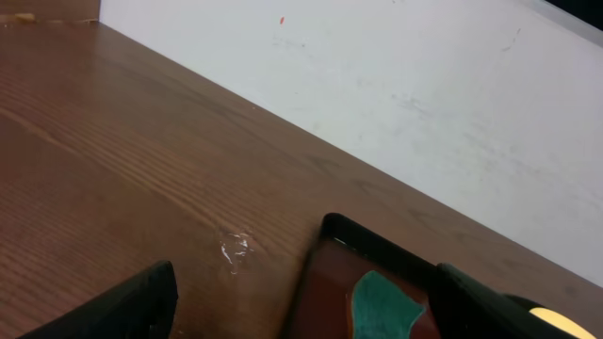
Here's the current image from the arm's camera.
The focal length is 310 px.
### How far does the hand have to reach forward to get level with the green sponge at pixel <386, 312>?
0.128 m

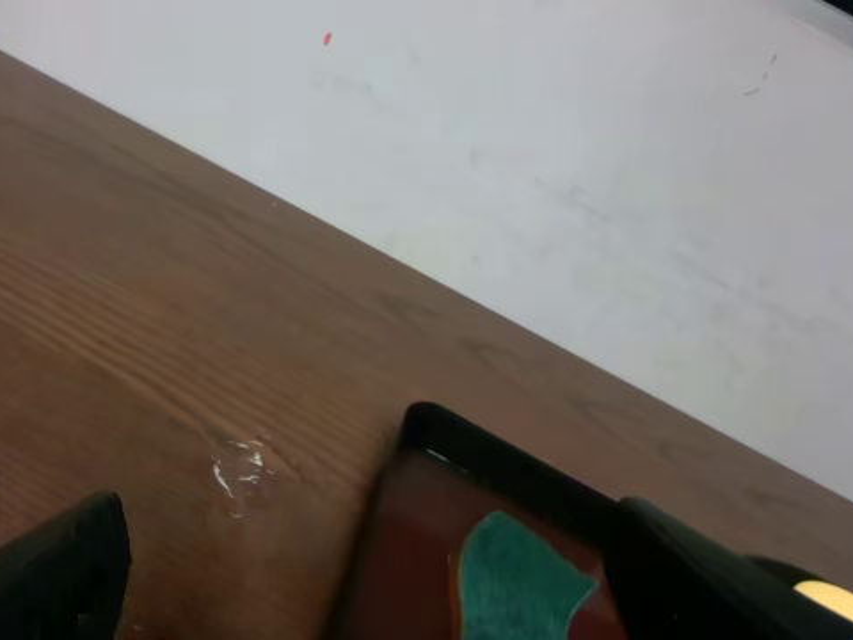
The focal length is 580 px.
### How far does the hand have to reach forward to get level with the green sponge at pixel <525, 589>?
0.128 m

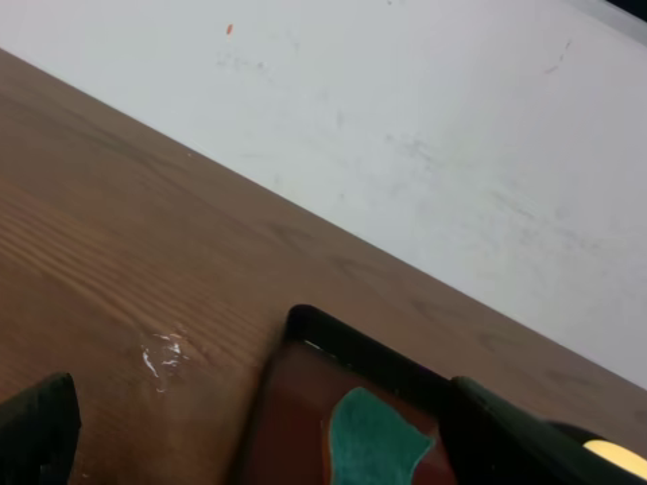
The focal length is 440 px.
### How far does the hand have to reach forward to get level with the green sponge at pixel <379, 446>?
0.128 m

